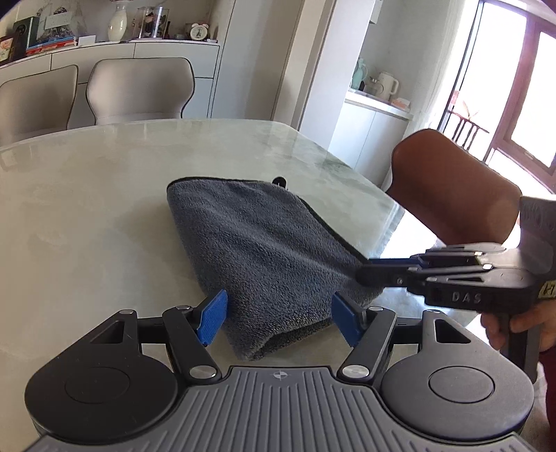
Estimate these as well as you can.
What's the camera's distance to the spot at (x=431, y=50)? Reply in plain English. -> The distance between the lens and the spot at (x=431, y=50) is 143.6 cm.
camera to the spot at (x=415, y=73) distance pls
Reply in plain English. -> The estimated depth of the spot at (x=415, y=73) from the camera is 166.9 cm.
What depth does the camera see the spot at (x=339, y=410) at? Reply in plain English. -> From the viewpoint of this photo, the spot at (x=339, y=410) is 4.7 cm away.
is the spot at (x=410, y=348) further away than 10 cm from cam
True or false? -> true
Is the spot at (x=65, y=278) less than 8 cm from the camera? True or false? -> false
